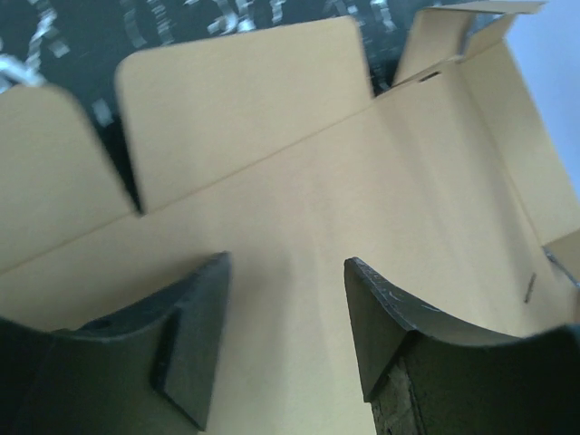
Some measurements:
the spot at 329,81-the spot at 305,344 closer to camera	The spot at 305,344
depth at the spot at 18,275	111 mm
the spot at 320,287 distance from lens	192 mm
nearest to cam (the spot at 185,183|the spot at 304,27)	The spot at 185,183
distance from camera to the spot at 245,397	149 mm
